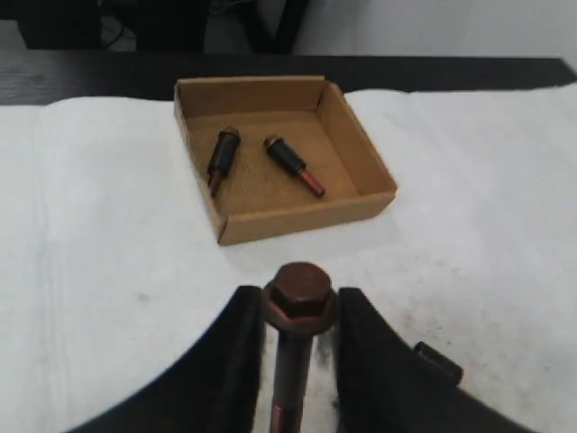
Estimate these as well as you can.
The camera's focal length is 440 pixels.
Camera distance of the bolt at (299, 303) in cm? Approximately 11.0 cm.
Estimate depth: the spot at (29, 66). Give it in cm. It's roughly 40.3 cm from the lens.
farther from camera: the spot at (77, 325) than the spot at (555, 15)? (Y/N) N
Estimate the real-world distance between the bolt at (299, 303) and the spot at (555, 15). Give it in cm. Around 75.8 cm, point to point.
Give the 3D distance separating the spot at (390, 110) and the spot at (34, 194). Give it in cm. Looks like 36.9 cm.
